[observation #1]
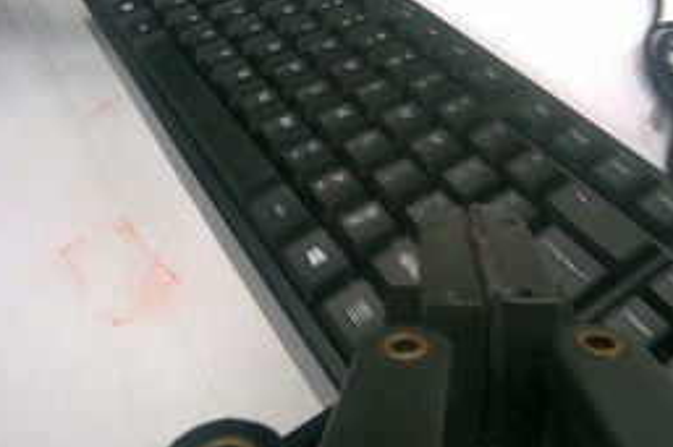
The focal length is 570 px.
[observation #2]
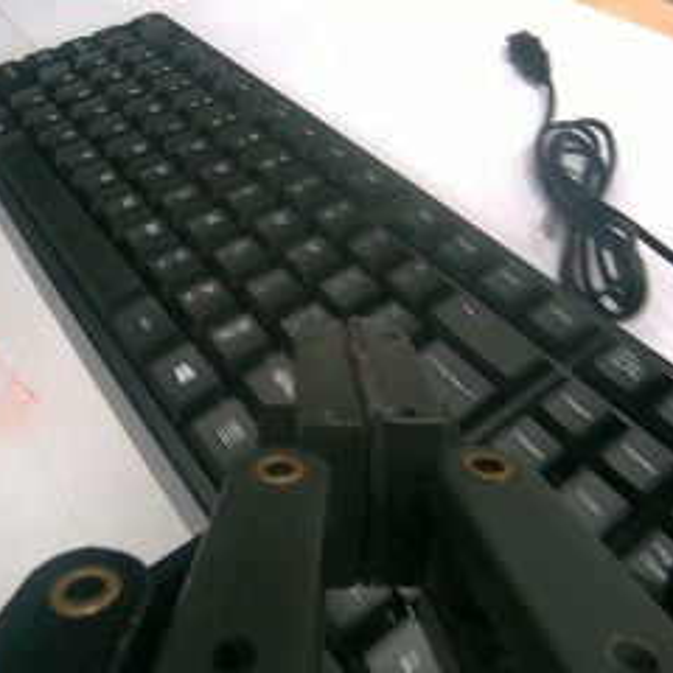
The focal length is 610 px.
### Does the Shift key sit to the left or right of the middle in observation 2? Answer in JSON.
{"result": "right"}

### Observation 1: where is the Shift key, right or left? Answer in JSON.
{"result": "right"}

